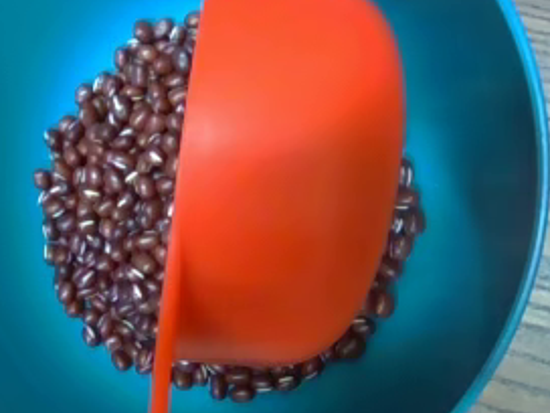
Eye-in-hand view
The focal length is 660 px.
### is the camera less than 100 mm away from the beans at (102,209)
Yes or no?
no

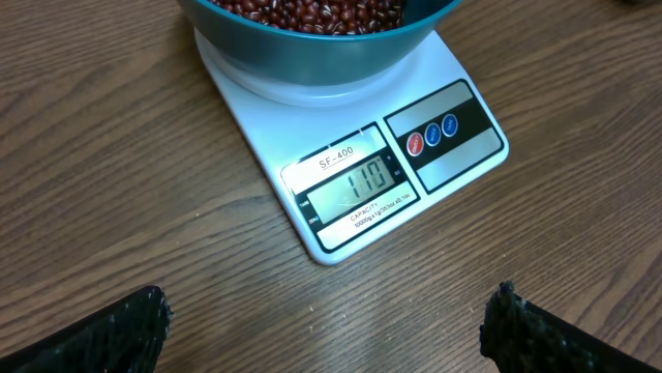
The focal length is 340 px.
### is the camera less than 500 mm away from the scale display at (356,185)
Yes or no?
yes

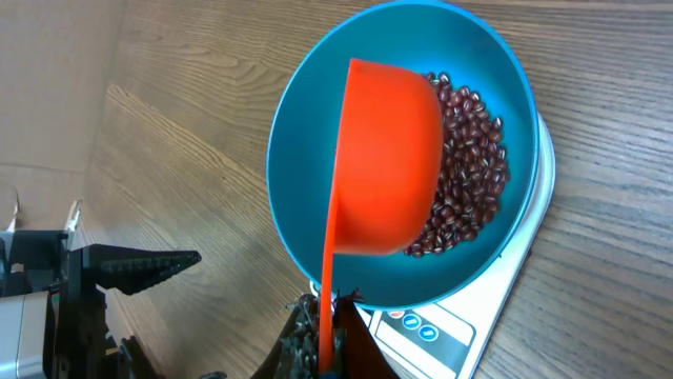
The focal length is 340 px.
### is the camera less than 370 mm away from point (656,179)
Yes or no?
yes

